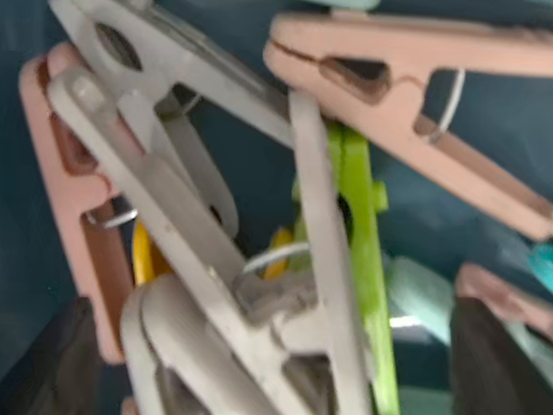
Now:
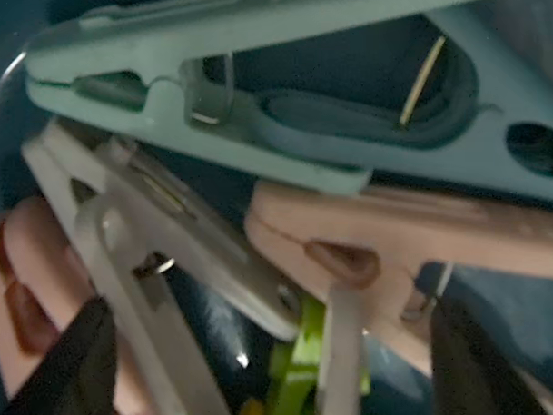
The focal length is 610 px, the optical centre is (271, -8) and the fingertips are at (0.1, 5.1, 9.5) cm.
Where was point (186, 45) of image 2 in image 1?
out of view
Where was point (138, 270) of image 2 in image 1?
[161, 108]
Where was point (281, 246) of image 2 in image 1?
[297, 68]
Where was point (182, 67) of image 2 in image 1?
out of view
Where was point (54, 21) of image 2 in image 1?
out of view
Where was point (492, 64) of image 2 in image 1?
out of view
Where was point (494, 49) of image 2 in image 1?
out of view
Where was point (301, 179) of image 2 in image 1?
out of view
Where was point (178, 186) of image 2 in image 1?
[193, 32]
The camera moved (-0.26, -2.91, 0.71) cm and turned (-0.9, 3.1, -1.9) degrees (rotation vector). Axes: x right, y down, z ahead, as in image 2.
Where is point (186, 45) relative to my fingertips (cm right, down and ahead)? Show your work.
Match in image 1: out of view, so can't triangulate
Depth ≈ 9.2 cm
Right of the camera = (x − centre x) × depth / focal length = (186 − 271) × 9.2 / 610 = -1.3 cm
Down from the camera = (y − centre y) × depth / focal length = (45 − (-8)) × 9.2 / 610 = 0.8 cm
From the fingertips = (right, down, depth) − fingertips = (-1.3, 0.8, 9.2) − (0.1, 5.1, 9.5) = (-1.4, -4.3, -0.3) cm
Between the fingers? no
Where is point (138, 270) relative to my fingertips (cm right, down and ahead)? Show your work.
Match in image 1: (161, 108)
Lens distortion: small
Without the rotation = (161, 108) rotated by (0.9, -3.1, 1.9) degrees = (123, 95)
Disparity in y = 95 − 270 = -175 px
Pixels from centre = 95 − (-8) = 103 px
Depth = (focal length × move down − pixels from centre × move ahead) / disparity = (610 × (-2.91) − 103 × 0.71) / (-175) = (-1775.1 − 73.13) / (-175) = -1848.23 / (-175) = 10.6 cm
Right of the camera ≈ -2.3 cm
Down from the camera ≈ 4.5 cm
From the fingertips = (right, down, depth) − fingertips = (-2.3, 4.5, 10.6) − (0.1, 5.1, 9.5) = (-2.4, -0.6, 1.1) cm
Between the fingers? maybe
